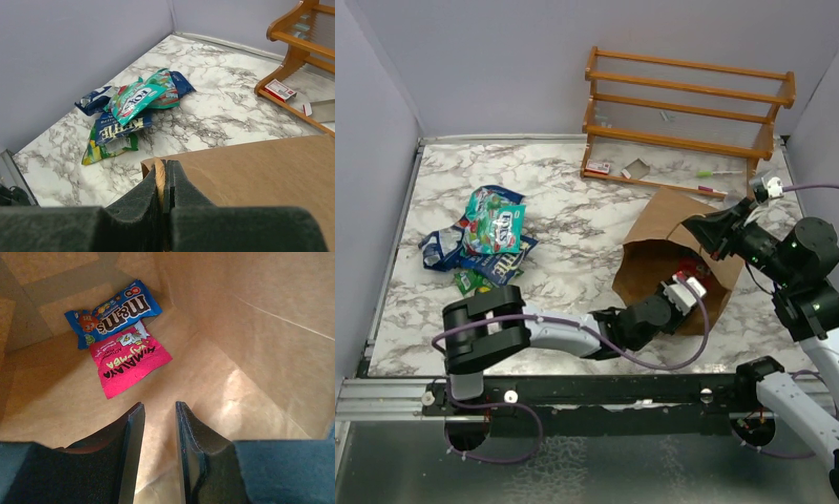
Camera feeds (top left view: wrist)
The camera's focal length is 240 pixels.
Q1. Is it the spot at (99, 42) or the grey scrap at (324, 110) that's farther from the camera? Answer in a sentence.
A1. Comparing the spot at (99, 42) with the grey scrap at (324, 110), the object at greater depth is the spot at (99, 42).

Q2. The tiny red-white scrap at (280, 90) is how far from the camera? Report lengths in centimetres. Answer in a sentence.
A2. The camera sees the tiny red-white scrap at (280, 90) at a depth of 57 centimetres.

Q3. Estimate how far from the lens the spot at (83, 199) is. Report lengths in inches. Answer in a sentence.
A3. From the lens, the spot at (83, 199) is about 22 inches away.

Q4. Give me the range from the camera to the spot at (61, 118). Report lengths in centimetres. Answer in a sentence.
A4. Measured from the camera, the spot at (61, 118) is 80 centimetres away.

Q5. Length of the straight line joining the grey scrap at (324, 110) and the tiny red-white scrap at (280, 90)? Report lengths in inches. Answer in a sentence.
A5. The real-world distance between the grey scrap at (324, 110) and the tiny red-white scrap at (280, 90) is approximately 4 inches.

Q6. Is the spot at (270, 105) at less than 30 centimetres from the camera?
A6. no

